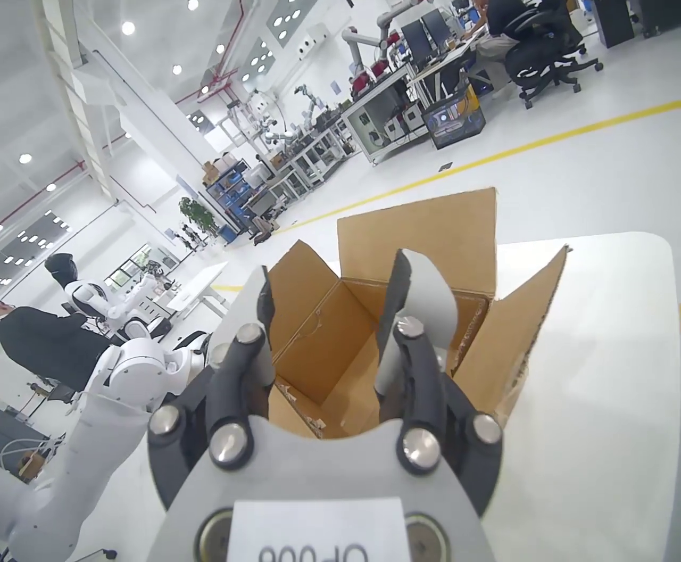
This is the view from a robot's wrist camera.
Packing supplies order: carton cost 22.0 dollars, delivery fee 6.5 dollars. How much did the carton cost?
The carton cost 22.0 dollars.
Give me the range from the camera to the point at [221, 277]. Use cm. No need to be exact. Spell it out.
four hundred sixty centimetres
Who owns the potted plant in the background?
I can't tell who owns the plant from the photo.
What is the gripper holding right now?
Nothing, it's empty.
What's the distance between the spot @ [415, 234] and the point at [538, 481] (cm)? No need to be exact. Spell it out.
thirty-three centimetres
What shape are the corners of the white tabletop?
Rounded.
